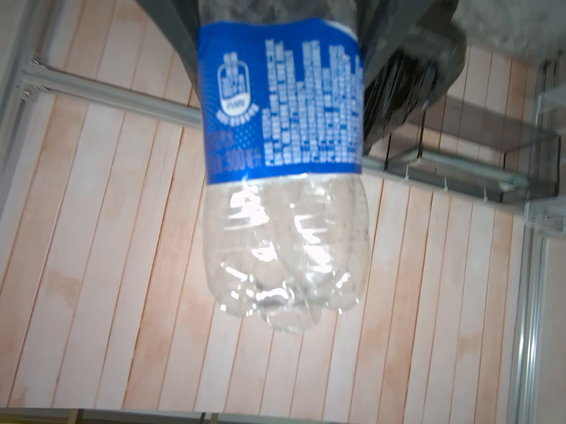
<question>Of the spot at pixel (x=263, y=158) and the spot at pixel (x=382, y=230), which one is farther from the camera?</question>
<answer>the spot at pixel (x=382, y=230)</answer>
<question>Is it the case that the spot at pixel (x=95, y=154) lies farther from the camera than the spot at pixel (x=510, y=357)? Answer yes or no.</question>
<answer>no</answer>
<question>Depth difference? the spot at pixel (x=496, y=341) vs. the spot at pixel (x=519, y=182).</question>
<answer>11.9 centimeters</answer>
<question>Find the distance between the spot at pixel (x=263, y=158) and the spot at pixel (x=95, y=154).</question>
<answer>57.7 centimeters</answer>
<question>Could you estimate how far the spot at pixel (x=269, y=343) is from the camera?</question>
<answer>52.6 centimeters</answer>
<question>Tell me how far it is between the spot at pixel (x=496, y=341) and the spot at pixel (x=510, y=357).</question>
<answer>5.3 centimeters</answer>
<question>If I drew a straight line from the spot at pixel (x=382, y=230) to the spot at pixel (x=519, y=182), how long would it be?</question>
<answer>27.7 centimeters</answer>
